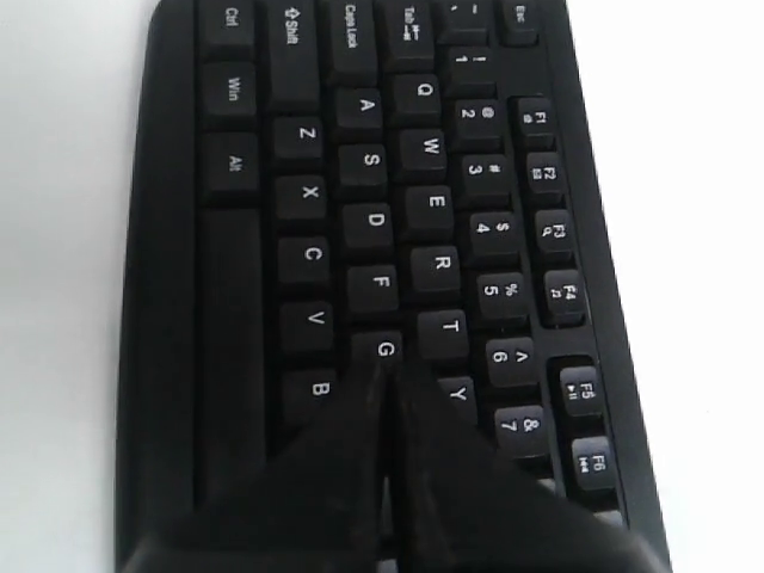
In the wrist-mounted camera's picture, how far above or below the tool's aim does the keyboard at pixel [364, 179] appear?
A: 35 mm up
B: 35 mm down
A
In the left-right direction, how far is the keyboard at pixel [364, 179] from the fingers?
6 mm left
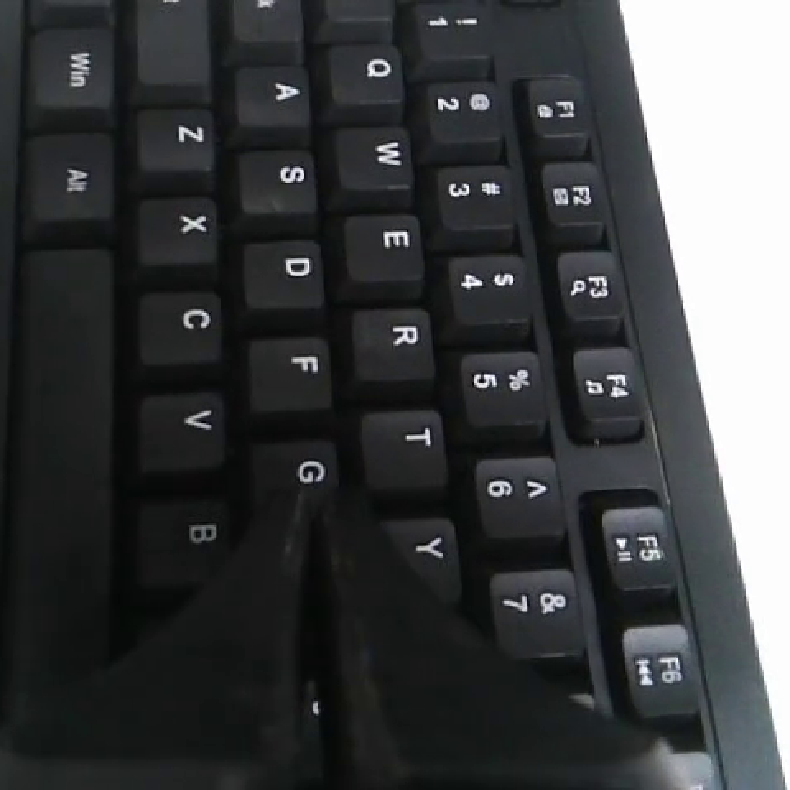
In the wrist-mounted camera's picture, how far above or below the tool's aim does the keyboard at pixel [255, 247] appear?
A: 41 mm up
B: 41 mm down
A
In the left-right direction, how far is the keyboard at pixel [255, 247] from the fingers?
10 mm left
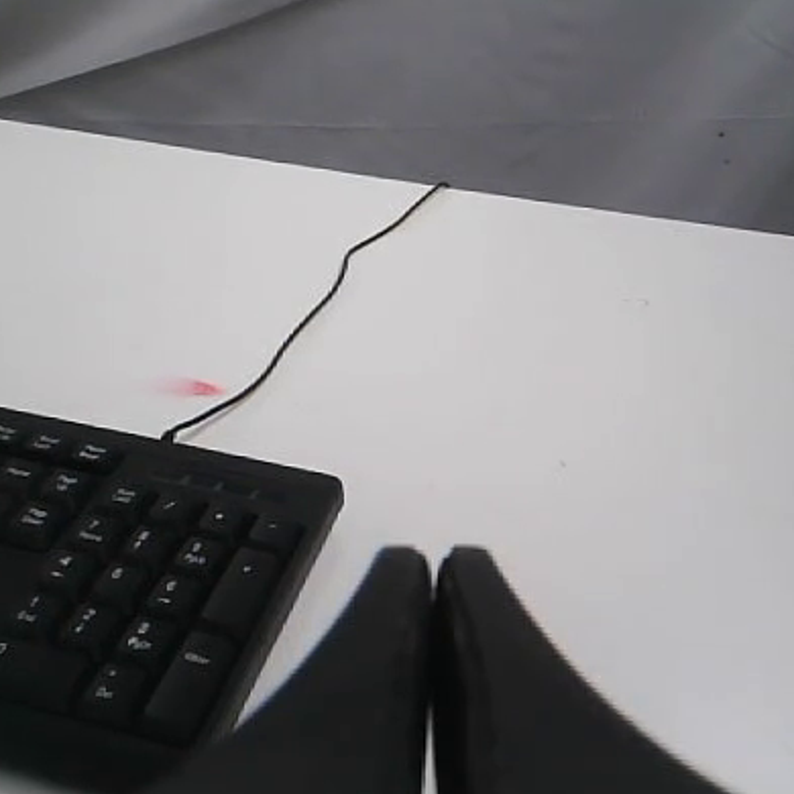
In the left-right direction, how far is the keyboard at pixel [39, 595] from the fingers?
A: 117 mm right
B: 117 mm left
B
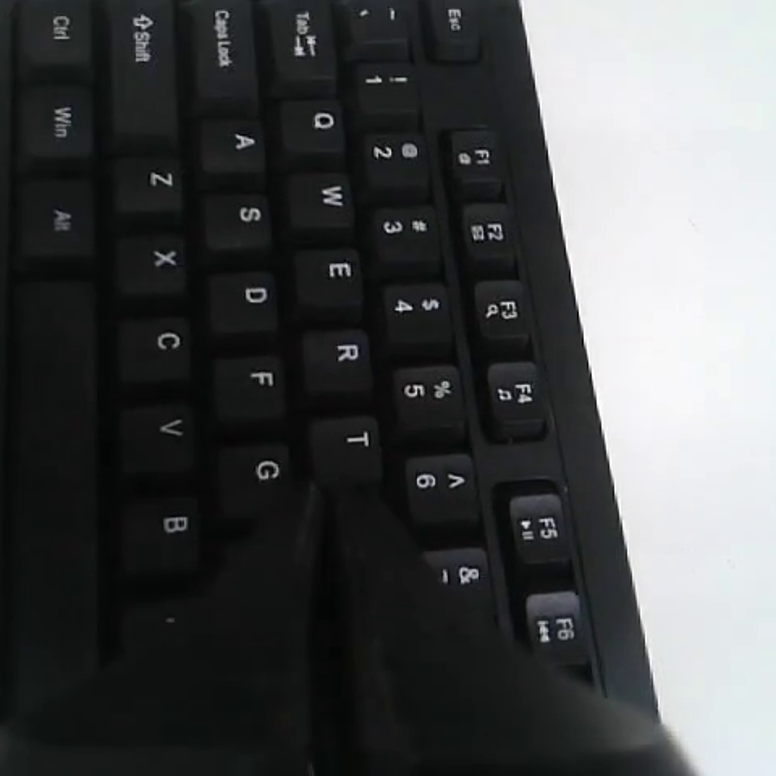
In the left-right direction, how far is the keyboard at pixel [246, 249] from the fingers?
16 mm left
